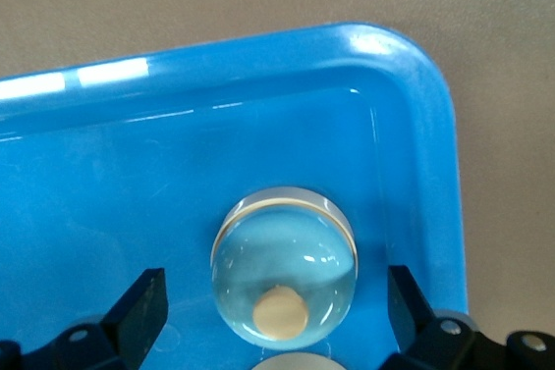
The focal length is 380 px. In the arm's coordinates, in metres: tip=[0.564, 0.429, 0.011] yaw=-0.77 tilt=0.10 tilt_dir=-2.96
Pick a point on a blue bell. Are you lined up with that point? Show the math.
Blue bell: pixel (285, 267)
Spot straight below the gripper: (276, 274)
Gap right in the picture ≈ 0.006 m
Gap up in the picture ≈ 0.015 m
Picture right, in the arm's axes = (cos(yaw), sin(yaw)) = (cos(-0.77), sin(-0.77)) = (0.718, -0.696)
Picture up, in the arm's axes = (-sin(yaw), cos(yaw)) = (0.696, 0.718)
Move = gap right · picture right + gap up · picture up = 0.006 · (0.718, -0.696) + 0.015 · (0.696, 0.718) = (0.015, 0.007) m
Target = tip + move = (0.564, 0.429) + (0.015, 0.007) = (0.579, 0.436) m
Distance to move = √(0.015² + 0.007²) = 0.017 m
Lined up (within 0.02 m)? 0.017 < 0.02, so yes
